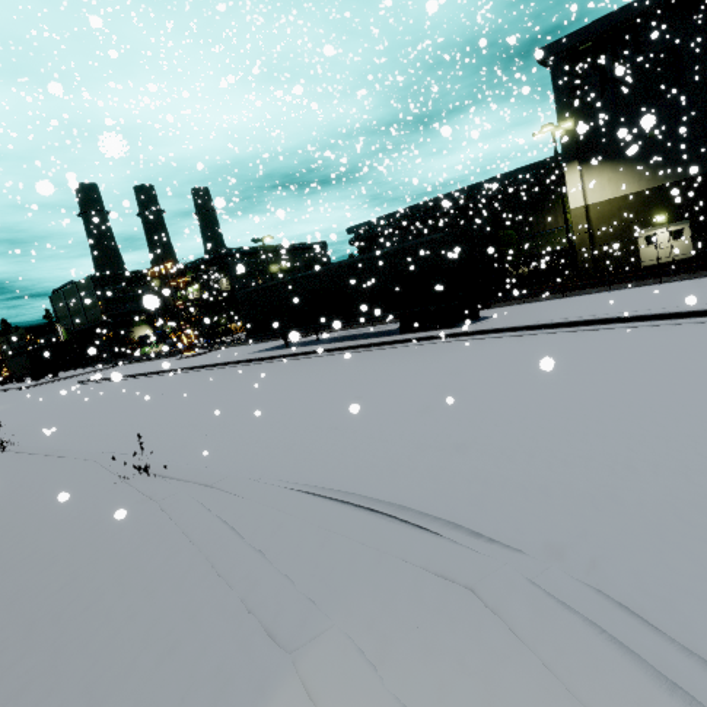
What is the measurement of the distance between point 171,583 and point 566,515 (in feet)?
10.9

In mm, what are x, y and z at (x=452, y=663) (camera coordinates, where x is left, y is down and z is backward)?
(-516, 1595, -2324)

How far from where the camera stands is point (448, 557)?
3.20m

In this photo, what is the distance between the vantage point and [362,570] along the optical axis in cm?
335

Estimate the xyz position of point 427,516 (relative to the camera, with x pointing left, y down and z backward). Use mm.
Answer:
(-706, 1523, -4259)

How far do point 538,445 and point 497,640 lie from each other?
3.41 m

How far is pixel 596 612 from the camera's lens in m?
2.61

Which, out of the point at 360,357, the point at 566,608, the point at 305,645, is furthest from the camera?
the point at 360,357

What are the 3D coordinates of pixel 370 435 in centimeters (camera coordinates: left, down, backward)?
(-32, 133, -755)

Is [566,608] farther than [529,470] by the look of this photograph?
No

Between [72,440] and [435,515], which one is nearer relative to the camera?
[435,515]

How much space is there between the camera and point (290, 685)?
249cm

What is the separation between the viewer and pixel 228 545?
424 cm

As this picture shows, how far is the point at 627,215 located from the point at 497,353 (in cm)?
2504

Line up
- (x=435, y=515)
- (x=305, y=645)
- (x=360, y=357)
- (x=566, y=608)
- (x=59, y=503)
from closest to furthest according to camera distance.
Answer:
1. (x=566, y=608)
2. (x=305, y=645)
3. (x=435, y=515)
4. (x=59, y=503)
5. (x=360, y=357)

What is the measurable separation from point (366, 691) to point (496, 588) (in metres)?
0.96

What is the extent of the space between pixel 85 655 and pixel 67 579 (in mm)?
1456

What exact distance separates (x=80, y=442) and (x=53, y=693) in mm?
11489

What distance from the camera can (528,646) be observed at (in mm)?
2279

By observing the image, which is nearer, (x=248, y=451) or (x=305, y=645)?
(x=305, y=645)

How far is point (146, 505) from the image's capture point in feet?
19.6

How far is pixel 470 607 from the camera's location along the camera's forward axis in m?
2.70

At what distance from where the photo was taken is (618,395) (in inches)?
258
